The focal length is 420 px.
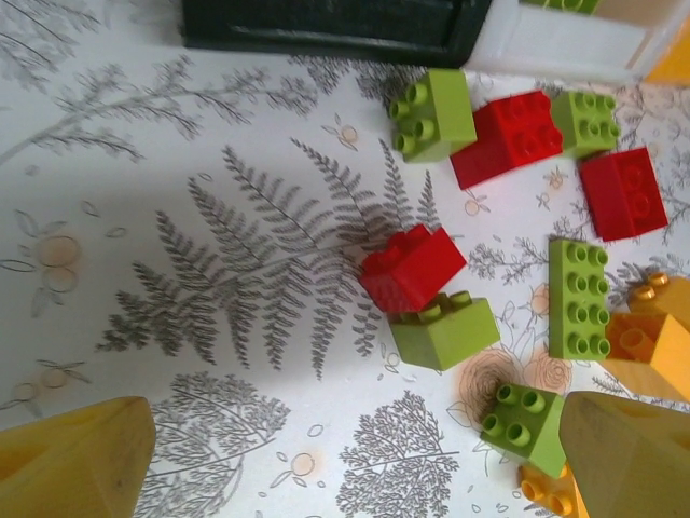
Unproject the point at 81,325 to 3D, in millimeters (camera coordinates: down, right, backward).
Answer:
(23, -94, -146)

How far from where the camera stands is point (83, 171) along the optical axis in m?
0.152

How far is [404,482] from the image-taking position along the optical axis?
18.4 cm

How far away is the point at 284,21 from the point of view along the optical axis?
0.152 meters

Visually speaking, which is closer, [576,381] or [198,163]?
[198,163]

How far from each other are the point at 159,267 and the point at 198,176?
0.039 metres

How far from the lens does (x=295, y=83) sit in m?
0.187

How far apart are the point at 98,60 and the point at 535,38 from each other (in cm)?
18.7

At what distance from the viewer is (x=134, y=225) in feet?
0.512

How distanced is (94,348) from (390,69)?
177 mm

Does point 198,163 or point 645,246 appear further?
point 645,246

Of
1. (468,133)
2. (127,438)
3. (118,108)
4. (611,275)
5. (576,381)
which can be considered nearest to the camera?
(127,438)

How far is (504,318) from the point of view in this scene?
8.47 inches

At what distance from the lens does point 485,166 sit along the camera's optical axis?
19.4 cm

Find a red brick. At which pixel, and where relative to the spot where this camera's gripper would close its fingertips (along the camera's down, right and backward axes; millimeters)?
[507,136], offset (-87, 66, -86)

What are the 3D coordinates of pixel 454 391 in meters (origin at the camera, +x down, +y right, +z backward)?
(0.063, 0.050, -0.199)

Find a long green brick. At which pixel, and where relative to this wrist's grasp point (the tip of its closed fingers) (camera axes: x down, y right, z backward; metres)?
(579, 297), offset (-0.014, 0.122, -0.130)

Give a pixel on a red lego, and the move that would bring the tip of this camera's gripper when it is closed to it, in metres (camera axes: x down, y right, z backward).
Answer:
(412, 267), offset (-0.031, 0.023, -0.069)

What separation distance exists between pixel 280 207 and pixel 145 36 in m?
0.086

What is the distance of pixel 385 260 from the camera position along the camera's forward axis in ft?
0.547
